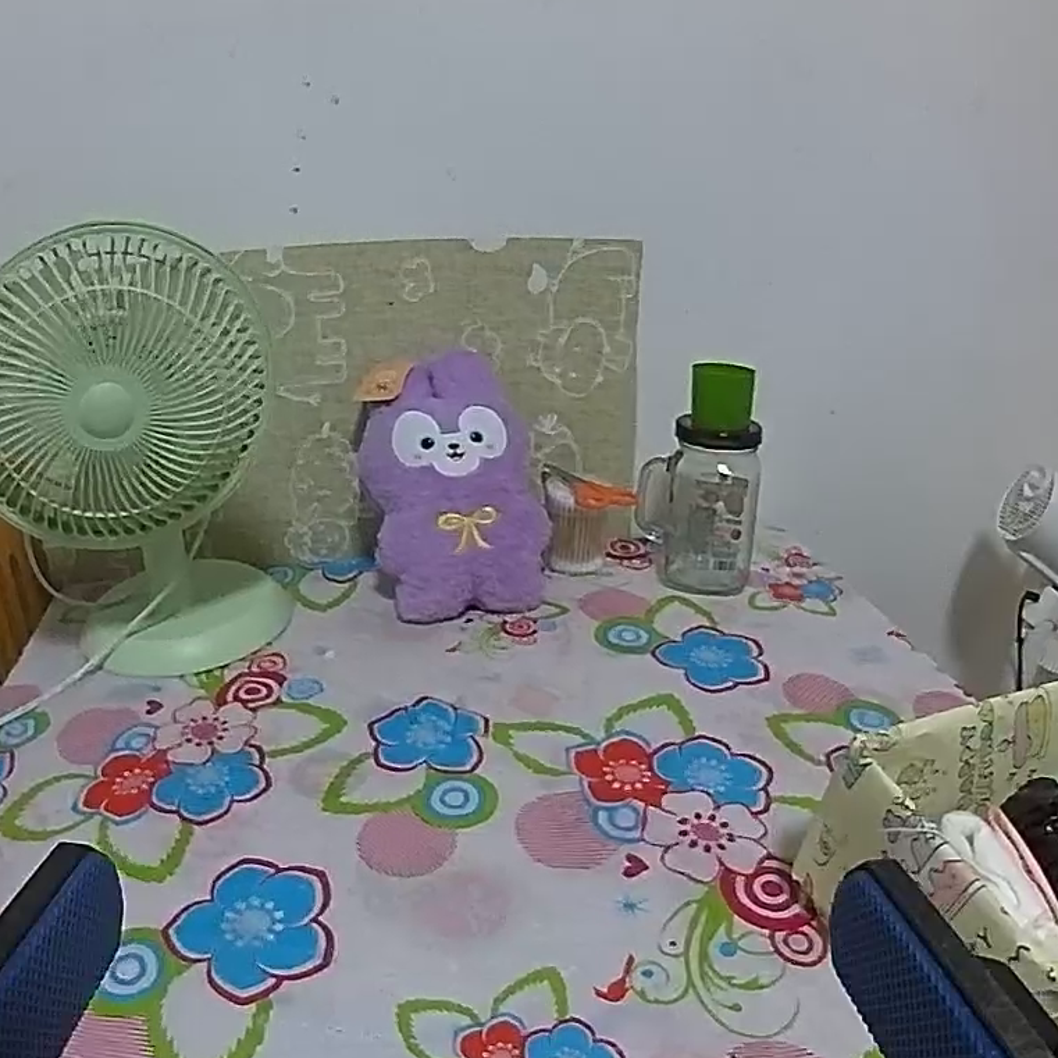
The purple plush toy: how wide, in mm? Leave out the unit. 124
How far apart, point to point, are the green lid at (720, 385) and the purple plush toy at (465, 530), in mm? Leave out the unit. 233
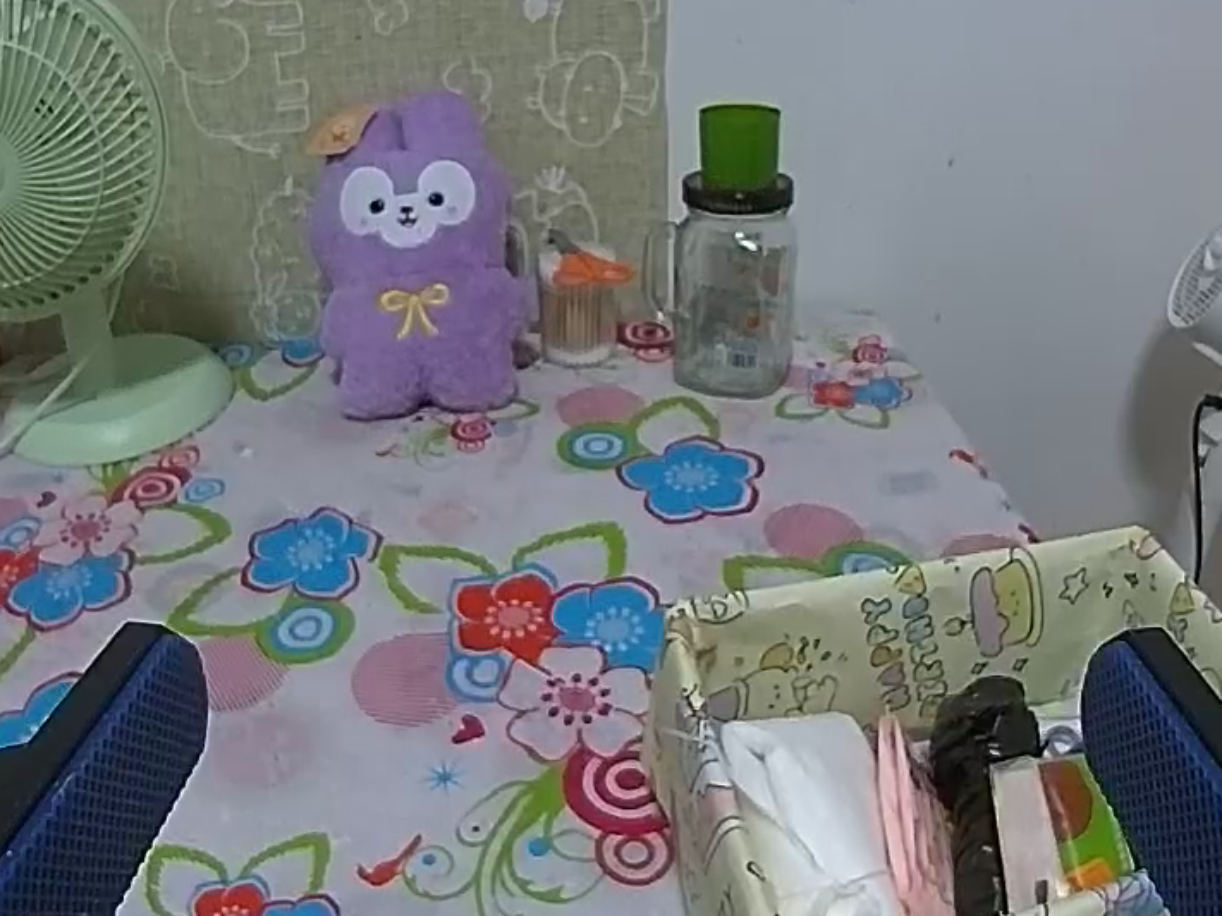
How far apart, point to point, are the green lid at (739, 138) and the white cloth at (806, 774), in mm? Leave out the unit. 444
